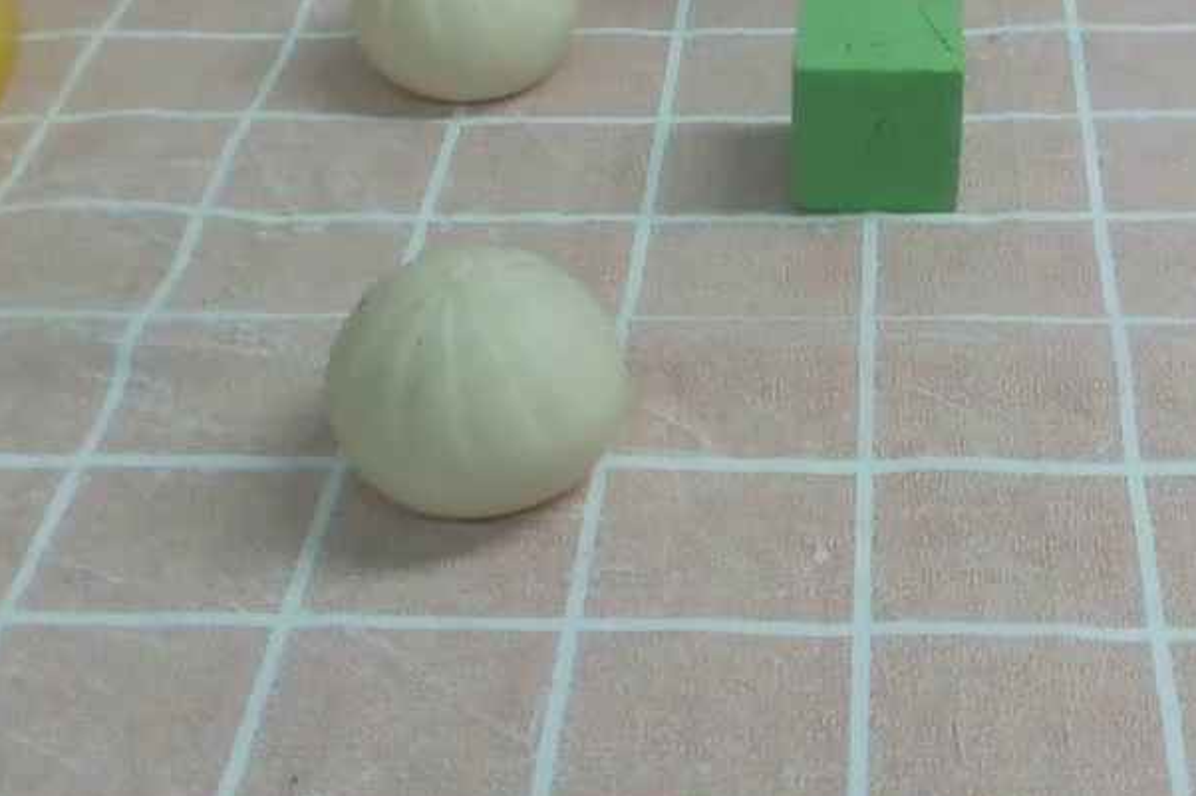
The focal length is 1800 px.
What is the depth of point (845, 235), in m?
0.393
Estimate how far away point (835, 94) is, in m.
0.381
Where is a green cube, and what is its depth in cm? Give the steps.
Pixel: (883, 36)
Edge pixels: (793, 101), (962, 101)
Apparent span = 962 - 793 = 169 px
Actual span ≈ 3.6 cm
Depth = focal length × actual span / apparent span = 1800 × 3.6 / 169 = 38.3 cm
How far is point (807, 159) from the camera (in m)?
0.393
